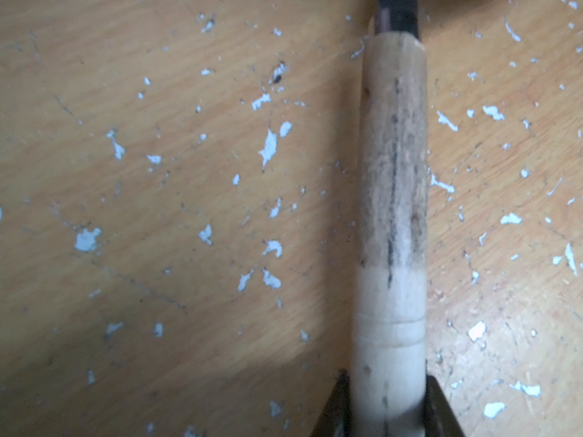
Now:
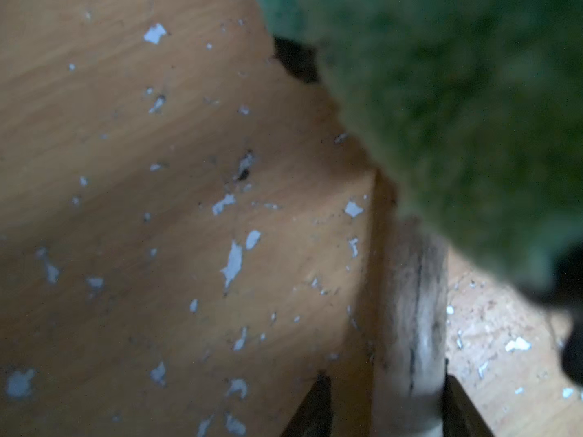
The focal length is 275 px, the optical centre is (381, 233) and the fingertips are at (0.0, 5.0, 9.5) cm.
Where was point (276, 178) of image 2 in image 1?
[303, 83]
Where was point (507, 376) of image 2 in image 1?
[503, 244]
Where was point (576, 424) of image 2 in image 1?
[567, 288]
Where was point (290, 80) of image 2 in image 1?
[315, 12]
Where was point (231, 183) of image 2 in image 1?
[267, 86]
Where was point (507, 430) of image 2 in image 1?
[507, 290]
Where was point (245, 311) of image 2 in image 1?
[279, 185]
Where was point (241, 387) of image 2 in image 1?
[277, 247]
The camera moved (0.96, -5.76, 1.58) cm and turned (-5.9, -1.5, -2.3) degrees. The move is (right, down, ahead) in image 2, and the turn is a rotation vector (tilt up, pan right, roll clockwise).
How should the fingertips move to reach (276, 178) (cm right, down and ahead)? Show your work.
Same point in image 1: (303, 83)
Lens distortion: small
Without the rotation = (303, 83) rotated by (5.9, 1.5, 2.3) degrees = (313, 42)
Disparity in y = 42 − 178 = -136 px
Pixels from centre = 42 − 233 = -191 px
Depth = (focal length × move down − pixels from centre × move ahead) ÷ disparity = (275 × (-5.76) − (-191) × 1.58) ÷ (-136) = (-1584 − (-301.78)) ÷ (-136) = -1282.22 ÷ (-136) = 9.4 cm
Right of the camera = (x − centre x) × depth ÷ focal length = (276 − 381) × 9.4 ÷ 275 = -3.6 cm
Down from the camera = (y − centre y) × depth ÷ focal length = (178 − 233) × 9.4 ÷ 275 = -1.9 cm
Offset = (right, down, depth) − fingertips = (-3.6, -1.9, 9.4) − (0.0, 5.0, 9.5) = (-3.6, -6.9, -0.1) cm
Between the fingers? no
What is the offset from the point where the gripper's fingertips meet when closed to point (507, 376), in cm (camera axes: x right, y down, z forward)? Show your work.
Same point in image 1: (503, 244)
Lens distortion: small
Without the rotation = (503, 244) rotated by (5.9, 1.5, 2.3) degrees = (512, 221)
Disparity in y = 221 − 376 = -155 px
Pixels from centre = 221 − 233 = -12 px
Depth = (focal length × move down − pixels from centre × move ahead) ÷ disparity = (275 × (-5.76) − (-12) × 1.58) ÷ (-155) = (-1584 − (-18.96)) ÷ (-155) = -1565.04 ÷ (-155) = 10.1 cm
Right of the camera ≈ 4.6 cm
Down from the camera ≈ 4.9 cm
Offset = (right, down, depth) − fingertips = (4.6, 4.9, 10.1) − (0.0, 5.0, 9.5) = (4.6, -0.1, 0.6) cm
Between the fingers? maybe
